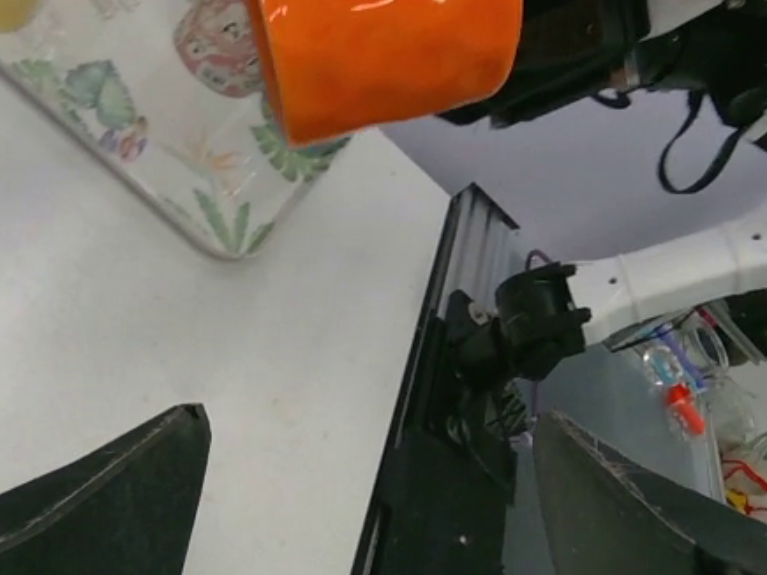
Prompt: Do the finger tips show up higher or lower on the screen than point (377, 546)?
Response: higher

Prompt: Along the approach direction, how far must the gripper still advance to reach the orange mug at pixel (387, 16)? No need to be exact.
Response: about 13 cm

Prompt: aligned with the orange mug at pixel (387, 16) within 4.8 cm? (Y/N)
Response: Y

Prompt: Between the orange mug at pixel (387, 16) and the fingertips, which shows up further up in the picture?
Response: the orange mug at pixel (387, 16)

